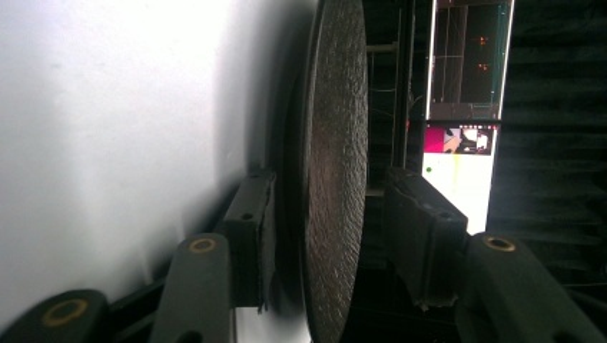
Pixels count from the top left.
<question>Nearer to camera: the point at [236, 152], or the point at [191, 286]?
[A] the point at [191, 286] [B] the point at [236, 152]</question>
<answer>A</answer>
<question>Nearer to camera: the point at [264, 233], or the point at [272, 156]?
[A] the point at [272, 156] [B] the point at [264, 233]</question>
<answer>B</answer>
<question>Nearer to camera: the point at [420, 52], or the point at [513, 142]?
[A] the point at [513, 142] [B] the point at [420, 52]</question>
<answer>B</answer>
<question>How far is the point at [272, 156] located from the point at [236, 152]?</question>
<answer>2.1 cm</answer>
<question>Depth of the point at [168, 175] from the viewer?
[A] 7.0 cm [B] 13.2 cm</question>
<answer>A</answer>
